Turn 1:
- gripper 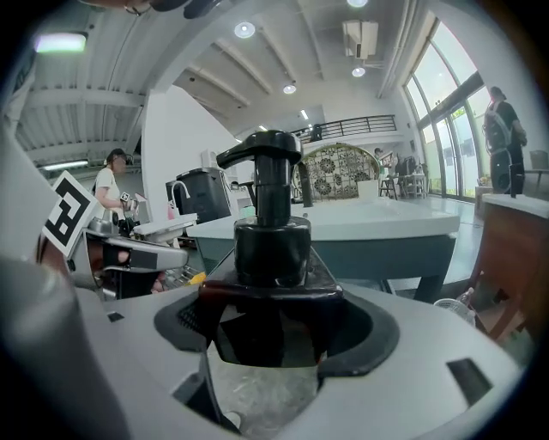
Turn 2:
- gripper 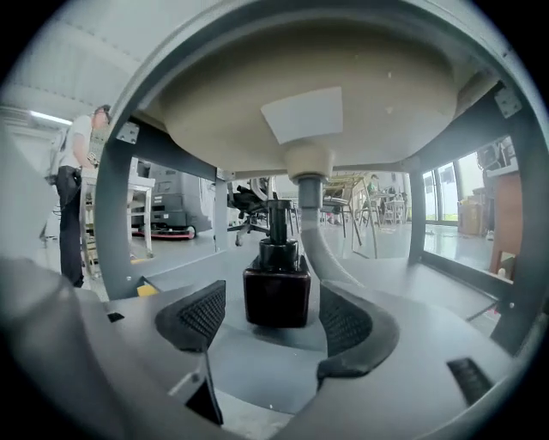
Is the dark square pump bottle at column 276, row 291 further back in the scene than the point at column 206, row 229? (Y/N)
N
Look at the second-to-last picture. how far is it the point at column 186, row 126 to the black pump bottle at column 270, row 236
around 140.6 inches
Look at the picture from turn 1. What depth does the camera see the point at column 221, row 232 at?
around 12.5 inches
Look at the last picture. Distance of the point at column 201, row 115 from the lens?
around 4.9 inches
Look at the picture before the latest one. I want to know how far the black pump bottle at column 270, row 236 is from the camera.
around 3.1 inches
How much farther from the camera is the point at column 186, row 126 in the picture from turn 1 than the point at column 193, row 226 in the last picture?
37.1 inches
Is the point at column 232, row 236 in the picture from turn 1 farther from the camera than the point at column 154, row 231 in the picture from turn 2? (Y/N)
N
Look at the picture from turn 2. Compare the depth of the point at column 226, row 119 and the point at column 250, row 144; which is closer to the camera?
the point at column 226, row 119
